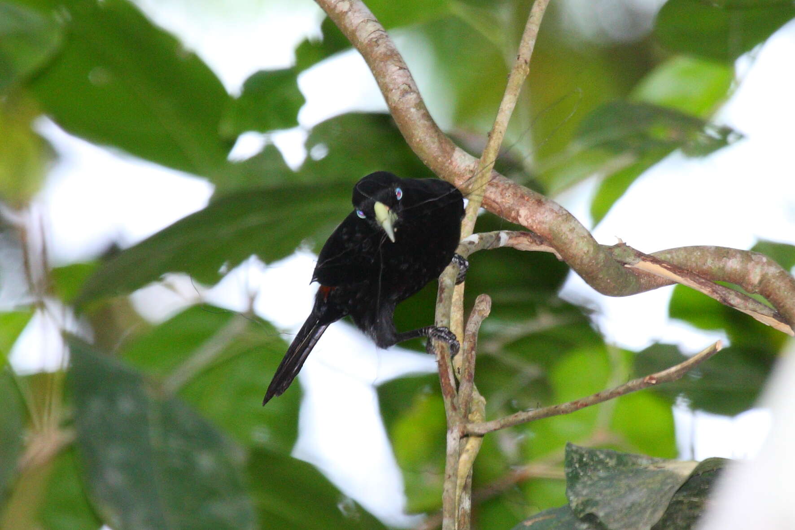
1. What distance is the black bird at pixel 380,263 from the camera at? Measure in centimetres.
75.8 centimetres from the camera.
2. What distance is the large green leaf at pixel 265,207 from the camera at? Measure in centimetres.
92.7 centimetres from the camera.
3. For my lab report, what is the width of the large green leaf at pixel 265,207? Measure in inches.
About 3.2 inches, judging by the image.
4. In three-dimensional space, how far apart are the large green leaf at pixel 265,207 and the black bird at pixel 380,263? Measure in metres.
They're about 0.199 metres apart.
